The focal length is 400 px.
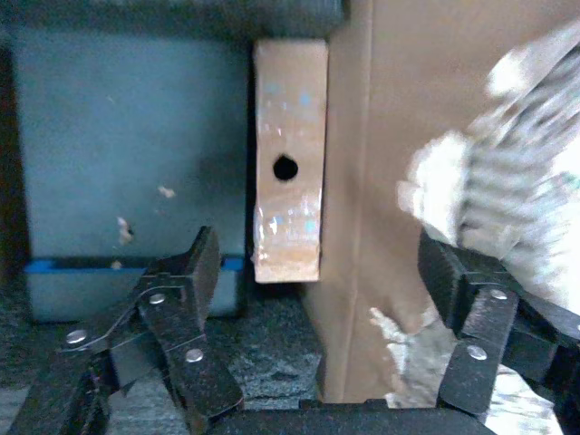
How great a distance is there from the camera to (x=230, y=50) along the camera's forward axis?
26.7cm

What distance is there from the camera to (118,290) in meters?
0.289

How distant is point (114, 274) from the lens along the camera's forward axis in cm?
28.8

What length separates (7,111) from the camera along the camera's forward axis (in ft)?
0.856

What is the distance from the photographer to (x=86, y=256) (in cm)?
28.6

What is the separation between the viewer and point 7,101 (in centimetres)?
25.9

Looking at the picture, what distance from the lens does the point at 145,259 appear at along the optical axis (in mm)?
291

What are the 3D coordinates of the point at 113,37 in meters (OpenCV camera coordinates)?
(-0.113, -0.116, 0.256)

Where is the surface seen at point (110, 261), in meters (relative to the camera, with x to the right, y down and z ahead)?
(-0.131, 0.032, 0.289)

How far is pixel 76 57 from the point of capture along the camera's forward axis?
0.255 metres

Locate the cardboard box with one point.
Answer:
[287, 182]
